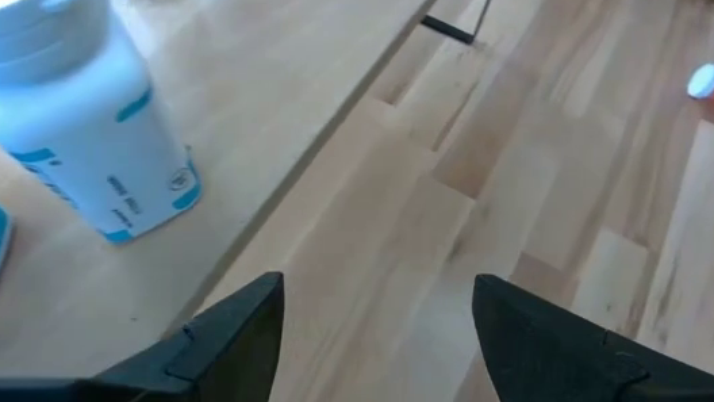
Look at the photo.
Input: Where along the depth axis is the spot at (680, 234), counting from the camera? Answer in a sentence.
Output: I'd say 32.5 centimetres.
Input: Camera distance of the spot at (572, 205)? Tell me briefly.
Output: Around 33.3 centimetres.
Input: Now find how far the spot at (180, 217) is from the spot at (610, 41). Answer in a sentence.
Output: The distance is about 42.9 centimetres.
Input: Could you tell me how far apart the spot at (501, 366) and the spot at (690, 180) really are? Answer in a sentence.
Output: I get 35.0 centimetres.
